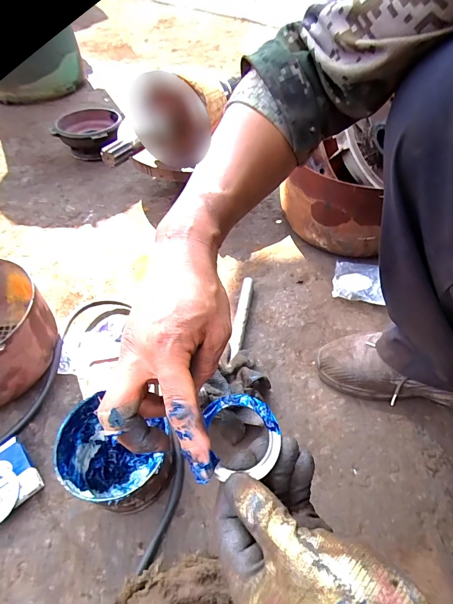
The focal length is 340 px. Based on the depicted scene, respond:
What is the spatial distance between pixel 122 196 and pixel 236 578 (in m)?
0.810

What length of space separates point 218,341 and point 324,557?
0.481ft

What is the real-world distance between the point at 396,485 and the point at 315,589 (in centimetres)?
32.3

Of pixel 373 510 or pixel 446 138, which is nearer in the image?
pixel 446 138

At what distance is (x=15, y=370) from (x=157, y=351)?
32.0 centimetres

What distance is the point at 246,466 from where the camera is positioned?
0.241 meters

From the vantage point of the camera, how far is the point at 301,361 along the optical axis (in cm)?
55.0

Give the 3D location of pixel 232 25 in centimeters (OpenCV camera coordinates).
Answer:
(2.5, -116.3, 141.4)

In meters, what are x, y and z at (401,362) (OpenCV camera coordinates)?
(0.241, 0.084, 0.465)

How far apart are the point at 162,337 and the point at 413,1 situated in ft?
0.854

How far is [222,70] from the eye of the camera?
1.322m

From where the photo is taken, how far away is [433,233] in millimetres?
275

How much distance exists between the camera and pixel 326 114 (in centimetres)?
30.4

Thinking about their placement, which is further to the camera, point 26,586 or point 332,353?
point 332,353

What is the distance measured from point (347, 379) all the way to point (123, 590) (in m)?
0.365

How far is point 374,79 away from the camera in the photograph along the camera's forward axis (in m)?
0.248

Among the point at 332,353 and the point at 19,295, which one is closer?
the point at 332,353

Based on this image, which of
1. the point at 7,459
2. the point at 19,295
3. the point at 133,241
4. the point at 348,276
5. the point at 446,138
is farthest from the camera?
the point at 133,241

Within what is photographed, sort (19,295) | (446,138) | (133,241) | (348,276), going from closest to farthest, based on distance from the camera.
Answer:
(446,138) → (19,295) → (348,276) → (133,241)

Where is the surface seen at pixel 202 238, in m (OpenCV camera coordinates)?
(-0.019, -0.050, 0.268)

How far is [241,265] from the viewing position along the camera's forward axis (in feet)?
2.258

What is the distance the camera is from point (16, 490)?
16.09 inches

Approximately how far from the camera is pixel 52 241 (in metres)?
0.721
